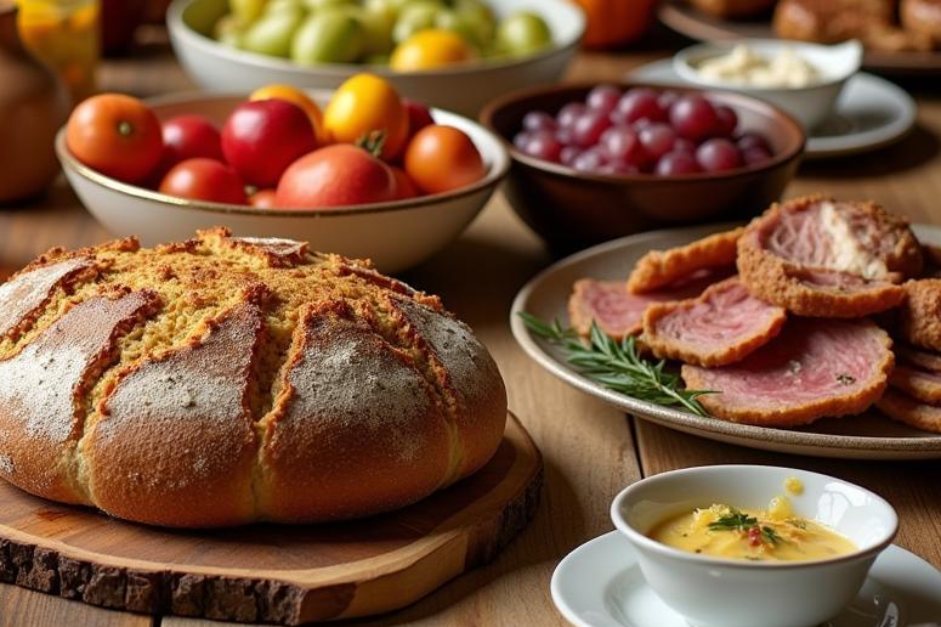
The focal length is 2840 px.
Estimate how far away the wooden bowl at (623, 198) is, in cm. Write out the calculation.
Endpoints: (504, 194), (805, 137)
Real span ≈ 16.6 cm
Span in the image = sqrt((805 - 504)^2 + (194 - 137)^2) = 306 px
Distance = focal length * real span / span in the image = 2840 * 16.6 / 306 = 154.1 cm
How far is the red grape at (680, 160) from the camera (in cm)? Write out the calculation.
Endpoints: (654, 172), (700, 167)
Real span ≈ 2.5 cm
Span in the image = sqrt((700 - 654)^2 + (172 - 167)^2) = 46 px
Distance = focal length * real span / span in the image = 2840 * 2.5 / 46 = 154.3 cm
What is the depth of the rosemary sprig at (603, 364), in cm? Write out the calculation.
Endpoints: (524, 323), (696, 395)
Real span ≈ 9.1 cm
Span in the image = sqrt((696 - 524)^2 + (395 - 323)^2) = 186 px
Distance = focal length * real span / span in the image = 2840 * 9.1 / 186 = 138.9 cm
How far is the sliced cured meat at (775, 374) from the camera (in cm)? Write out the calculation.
Endpoints: (686, 387), (893, 349)
Real span ≈ 9.9 cm
Span in the image = sqrt((893 - 686)^2 + (387 - 349)^2) = 210 px
Distance = focal length * real span / span in the image = 2840 * 9.9 / 210 = 133.9 cm
